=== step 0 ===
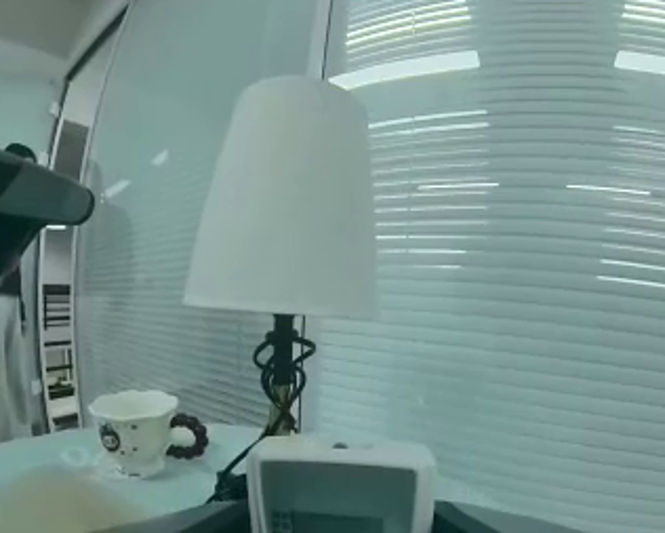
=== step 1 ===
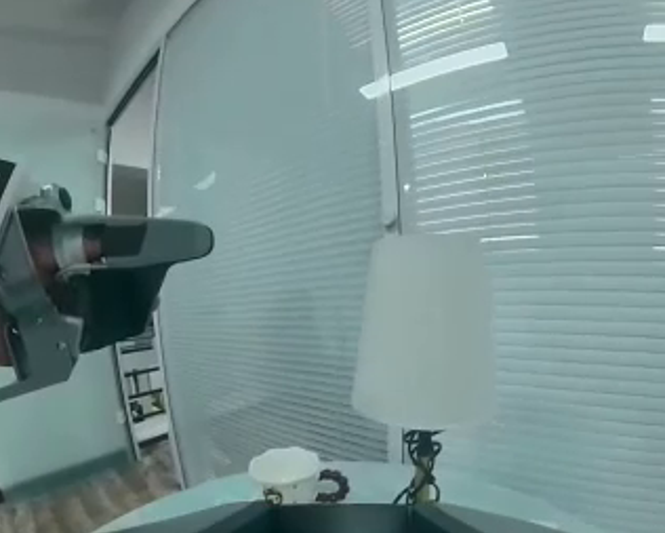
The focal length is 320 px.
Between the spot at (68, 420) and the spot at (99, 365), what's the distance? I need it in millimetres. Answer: 399 millimetres
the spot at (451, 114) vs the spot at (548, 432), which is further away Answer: The spot at (451, 114)
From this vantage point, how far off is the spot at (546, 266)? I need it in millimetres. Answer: 436 millimetres
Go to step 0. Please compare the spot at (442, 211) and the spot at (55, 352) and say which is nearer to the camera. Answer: The spot at (442, 211)
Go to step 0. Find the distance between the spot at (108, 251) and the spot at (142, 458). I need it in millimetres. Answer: 848 millimetres
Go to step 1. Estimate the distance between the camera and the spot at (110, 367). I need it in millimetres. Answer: 1770 millimetres
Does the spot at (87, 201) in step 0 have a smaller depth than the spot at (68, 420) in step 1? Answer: Yes
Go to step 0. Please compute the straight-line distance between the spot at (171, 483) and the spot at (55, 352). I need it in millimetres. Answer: 2202 millimetres
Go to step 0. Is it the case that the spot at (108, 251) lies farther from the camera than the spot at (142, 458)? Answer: Yes
